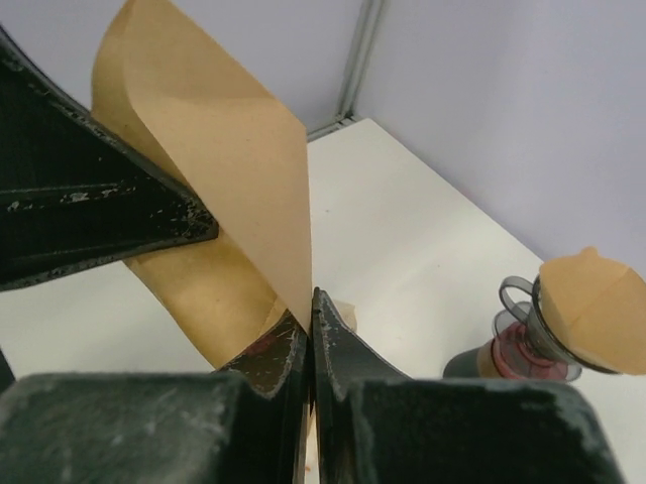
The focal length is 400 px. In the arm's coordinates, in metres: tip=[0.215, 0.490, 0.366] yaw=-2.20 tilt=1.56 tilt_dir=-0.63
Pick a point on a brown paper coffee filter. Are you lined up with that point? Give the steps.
Brown paper coffee filter: at (593, 294)
Going straight down, the gripper lands at: (313, 298)
Error right in the picture ~ 0.268 m
Error up in the picture ~ 0.102 m
Picture right, in the arm's axes = (cos(yaw), sin(yaw)) = (cos(-2.20), sin(-2.20)) = (-0.589, -0.808)
Picture up, in the arm's axes = (-sin(yaw), cos(yaw)) = (0.808, -0.589)
Move = error right * picture right + error up * picture up = 0.268 * (-0.589, -0.808) + 0.102 * (0.808, -0.589) = (-0.075, -0.277) m
Target = tip + move = (0.215, 0.490) + (-0.075, -0.277) = (0.140, 0.213) m
Distance to move = sqrt((-0.075)**2 + (-0.277)**2) = 0.287 m
Lined up (within 0.02 m)? 0.287 >= 0.02, so no
